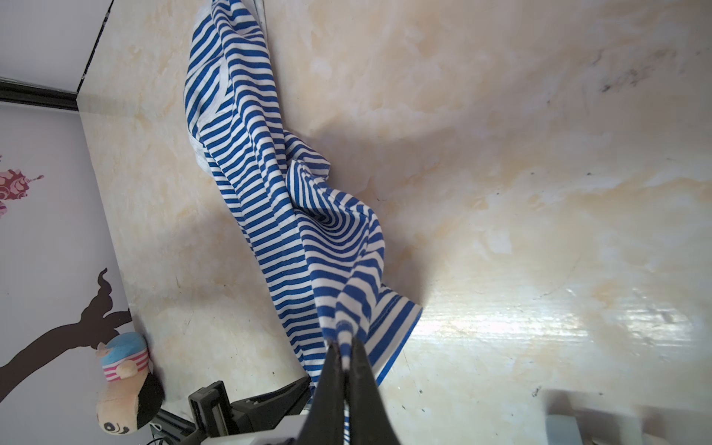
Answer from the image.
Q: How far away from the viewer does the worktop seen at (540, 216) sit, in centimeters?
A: 15.0 cm
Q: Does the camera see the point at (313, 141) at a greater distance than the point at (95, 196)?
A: no
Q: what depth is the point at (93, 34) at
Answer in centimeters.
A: 49.6 cm
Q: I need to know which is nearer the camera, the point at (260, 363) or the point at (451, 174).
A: the point at (451, 174)
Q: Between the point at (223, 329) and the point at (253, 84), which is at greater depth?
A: the point at (223, 329)
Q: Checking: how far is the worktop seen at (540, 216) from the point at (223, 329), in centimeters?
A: 40.8 cm
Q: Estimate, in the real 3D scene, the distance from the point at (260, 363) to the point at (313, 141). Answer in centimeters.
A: 28.0 cm
